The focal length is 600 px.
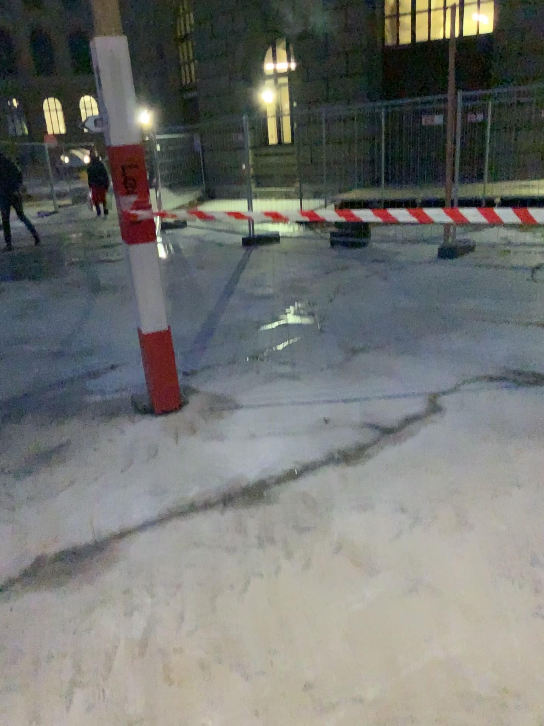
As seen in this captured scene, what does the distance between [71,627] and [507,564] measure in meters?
1.54

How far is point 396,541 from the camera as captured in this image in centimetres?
235

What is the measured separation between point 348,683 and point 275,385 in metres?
2.36

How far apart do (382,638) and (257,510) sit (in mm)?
849

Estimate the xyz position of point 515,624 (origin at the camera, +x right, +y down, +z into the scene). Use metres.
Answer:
(0.78, 0.86, 1.93)

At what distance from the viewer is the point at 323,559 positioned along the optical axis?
2.28m

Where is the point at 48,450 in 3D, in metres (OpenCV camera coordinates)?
(-1.19, 0.51, 3.21)

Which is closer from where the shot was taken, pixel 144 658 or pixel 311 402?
pixel 144 658

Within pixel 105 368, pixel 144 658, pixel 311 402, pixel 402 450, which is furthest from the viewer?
pixel 105 368

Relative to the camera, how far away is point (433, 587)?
82.9 inches

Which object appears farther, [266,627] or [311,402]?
[311,402]

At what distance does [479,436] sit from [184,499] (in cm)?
155

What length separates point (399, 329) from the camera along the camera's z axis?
5.00 metres

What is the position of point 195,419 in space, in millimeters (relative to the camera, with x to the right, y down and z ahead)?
(-440, 377, 3518)

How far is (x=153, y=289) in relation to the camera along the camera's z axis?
3400 mm

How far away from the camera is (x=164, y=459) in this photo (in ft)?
10.1

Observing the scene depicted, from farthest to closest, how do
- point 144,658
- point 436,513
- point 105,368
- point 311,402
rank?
point 105,368
point 311,402
point 436,513
point 144,658

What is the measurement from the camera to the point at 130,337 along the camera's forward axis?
4.98m

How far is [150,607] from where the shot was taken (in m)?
2.07

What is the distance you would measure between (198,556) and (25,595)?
632 millimetres

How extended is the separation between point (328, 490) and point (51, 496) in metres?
1.28

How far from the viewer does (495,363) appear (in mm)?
4156
